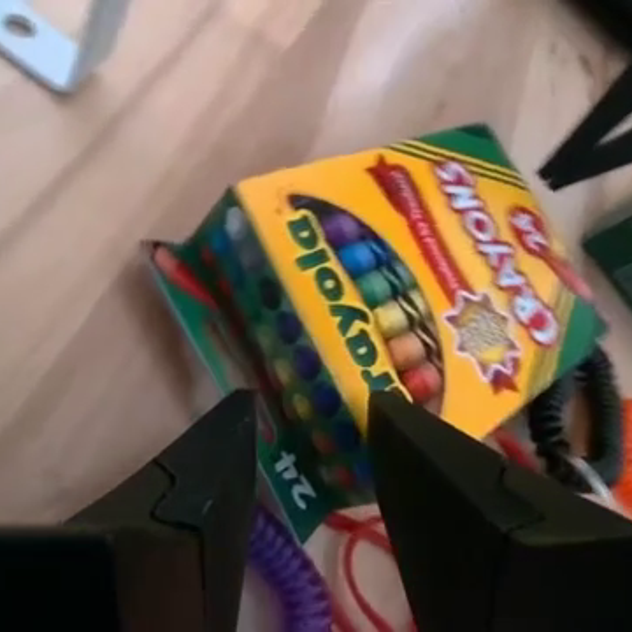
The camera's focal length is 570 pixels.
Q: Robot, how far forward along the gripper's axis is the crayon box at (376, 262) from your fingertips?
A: About 0.9 inches
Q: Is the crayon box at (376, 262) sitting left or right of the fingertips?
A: Right
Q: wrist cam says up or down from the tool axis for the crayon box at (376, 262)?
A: Up
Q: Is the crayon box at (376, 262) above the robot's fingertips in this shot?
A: Yes
